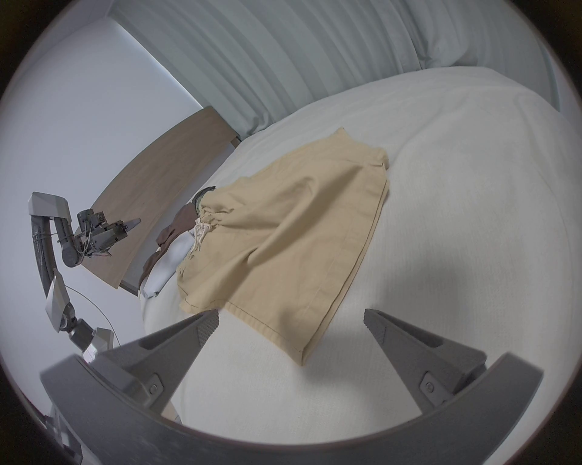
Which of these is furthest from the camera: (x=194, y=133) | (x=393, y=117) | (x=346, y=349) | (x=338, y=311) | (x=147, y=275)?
(x=194, y=133)

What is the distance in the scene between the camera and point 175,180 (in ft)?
2.92

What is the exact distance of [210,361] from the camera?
0.16 meters

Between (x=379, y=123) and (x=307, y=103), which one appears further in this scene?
(x=307, y=103)

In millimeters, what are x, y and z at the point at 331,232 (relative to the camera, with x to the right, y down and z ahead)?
(45, -1, 170)

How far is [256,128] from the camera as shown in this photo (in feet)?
3.86

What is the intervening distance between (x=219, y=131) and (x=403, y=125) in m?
1.39

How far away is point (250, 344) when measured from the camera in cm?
14.8

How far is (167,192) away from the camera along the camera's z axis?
2.788 ft

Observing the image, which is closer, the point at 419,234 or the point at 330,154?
the point at 419,234

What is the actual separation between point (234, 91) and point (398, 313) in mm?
1508

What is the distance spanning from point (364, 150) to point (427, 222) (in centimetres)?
16.9

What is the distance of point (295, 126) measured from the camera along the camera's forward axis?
62.6cm

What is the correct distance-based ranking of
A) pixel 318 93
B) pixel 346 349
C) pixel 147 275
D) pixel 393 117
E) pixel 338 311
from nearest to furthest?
pixel 346 349, pixel 338 311, pixel 393 117, pixel 147 275, pixel 318 93

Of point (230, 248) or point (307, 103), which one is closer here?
point (230, 248)

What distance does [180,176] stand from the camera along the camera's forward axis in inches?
36.12

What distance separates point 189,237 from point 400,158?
555 mm

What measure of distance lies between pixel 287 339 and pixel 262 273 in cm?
8.8

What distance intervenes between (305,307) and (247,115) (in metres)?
1.45

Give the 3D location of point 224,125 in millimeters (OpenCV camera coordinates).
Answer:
(-584, -952, 1158)

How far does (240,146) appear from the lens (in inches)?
43.81

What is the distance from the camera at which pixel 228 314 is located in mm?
193

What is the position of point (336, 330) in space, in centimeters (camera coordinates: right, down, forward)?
(3.7, 7.9, 11.3)
